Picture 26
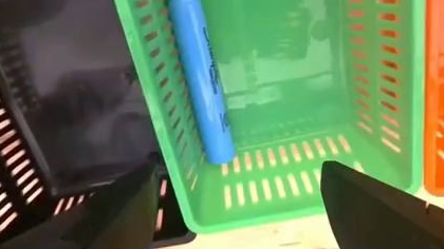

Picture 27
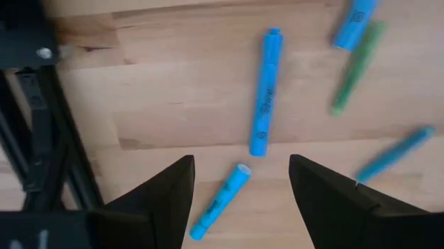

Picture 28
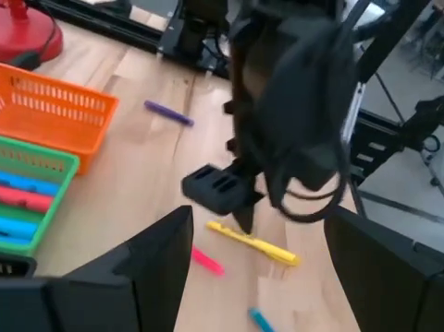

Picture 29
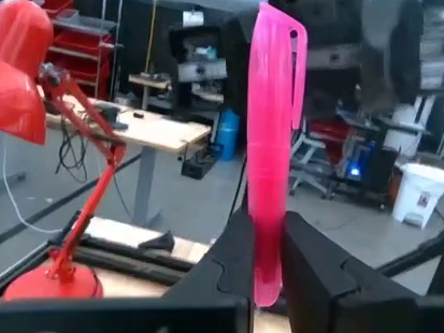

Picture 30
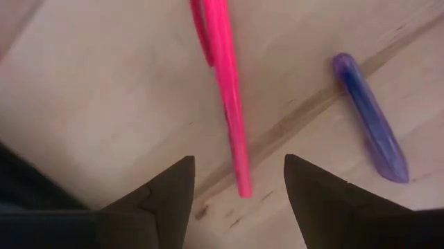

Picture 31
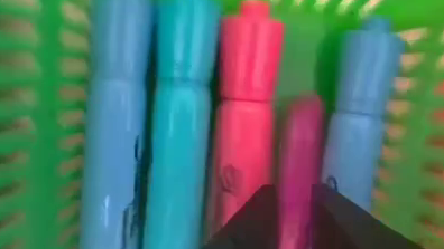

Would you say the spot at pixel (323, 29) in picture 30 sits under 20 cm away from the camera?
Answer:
Yes
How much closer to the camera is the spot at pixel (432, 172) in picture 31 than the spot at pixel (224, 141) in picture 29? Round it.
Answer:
408 cm
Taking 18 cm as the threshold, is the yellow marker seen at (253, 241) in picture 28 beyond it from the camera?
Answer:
Yes
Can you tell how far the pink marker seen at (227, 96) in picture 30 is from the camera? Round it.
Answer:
12 cm
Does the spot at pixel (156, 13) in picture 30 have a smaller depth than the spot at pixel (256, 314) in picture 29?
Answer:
Yes
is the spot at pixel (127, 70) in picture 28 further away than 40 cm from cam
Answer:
Yes
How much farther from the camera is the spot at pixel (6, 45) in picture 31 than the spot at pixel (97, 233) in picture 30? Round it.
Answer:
5 cm
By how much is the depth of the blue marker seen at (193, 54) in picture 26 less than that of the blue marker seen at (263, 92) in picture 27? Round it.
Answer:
4 cm
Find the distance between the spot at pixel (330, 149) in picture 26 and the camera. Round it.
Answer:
20 cm
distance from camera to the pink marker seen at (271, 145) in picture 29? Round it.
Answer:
9 cm
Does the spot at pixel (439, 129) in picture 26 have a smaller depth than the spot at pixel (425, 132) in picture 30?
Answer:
No
